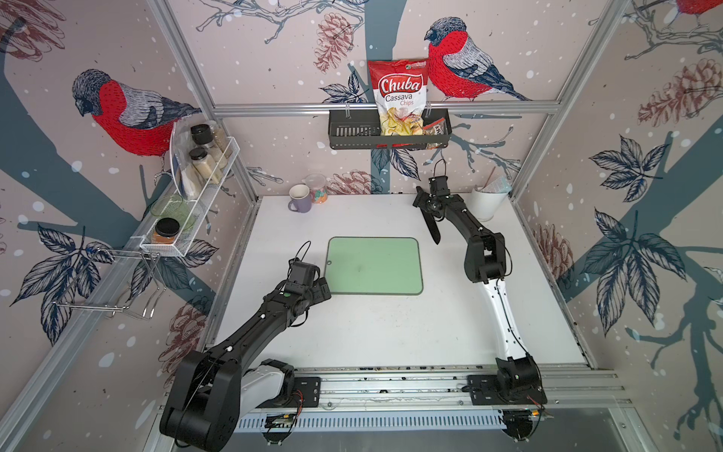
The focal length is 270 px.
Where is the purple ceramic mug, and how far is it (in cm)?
(300, 194), 113.6 cm
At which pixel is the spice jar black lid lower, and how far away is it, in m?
(202, 161), 0.768 m
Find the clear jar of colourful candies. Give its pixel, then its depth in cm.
(316, 185), 115.1 cm
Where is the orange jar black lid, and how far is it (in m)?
(165, 230), 0.602 m
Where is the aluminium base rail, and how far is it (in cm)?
(570, 387), 76.7 cm
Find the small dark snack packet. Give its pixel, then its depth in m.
(438, 127), 0.870 m
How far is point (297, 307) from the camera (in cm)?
62.4
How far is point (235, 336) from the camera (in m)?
0.490
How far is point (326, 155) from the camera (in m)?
1.132
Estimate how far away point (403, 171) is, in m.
1.211
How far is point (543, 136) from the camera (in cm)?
102.2
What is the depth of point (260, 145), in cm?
108.9
